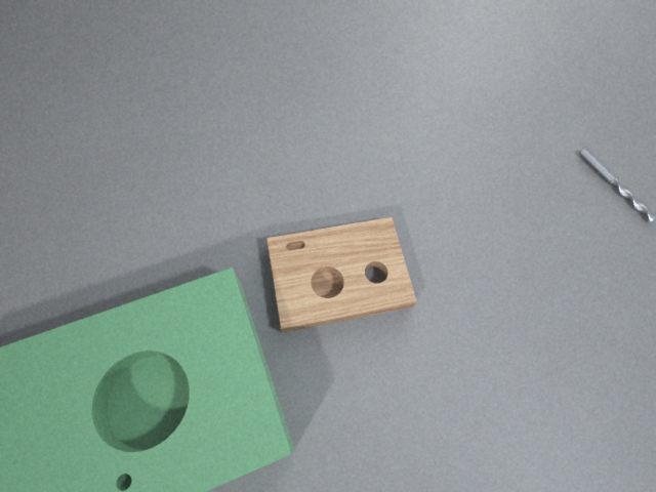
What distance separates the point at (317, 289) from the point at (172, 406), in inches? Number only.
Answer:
4
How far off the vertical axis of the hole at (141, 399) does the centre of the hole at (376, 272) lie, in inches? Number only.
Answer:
6
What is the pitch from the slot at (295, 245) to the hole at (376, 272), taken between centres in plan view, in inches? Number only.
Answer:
2
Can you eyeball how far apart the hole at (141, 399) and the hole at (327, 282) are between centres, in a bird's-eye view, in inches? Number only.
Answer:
4
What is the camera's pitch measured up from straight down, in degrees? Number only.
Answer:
24
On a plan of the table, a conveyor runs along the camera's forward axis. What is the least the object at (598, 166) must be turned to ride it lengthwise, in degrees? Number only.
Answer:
36
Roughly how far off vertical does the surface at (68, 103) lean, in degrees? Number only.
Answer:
90
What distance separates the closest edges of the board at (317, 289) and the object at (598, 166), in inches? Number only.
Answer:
6
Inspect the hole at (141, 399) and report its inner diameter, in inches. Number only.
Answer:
2
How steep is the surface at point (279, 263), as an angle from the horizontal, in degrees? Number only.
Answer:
0
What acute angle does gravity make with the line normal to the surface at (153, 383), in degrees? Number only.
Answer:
0
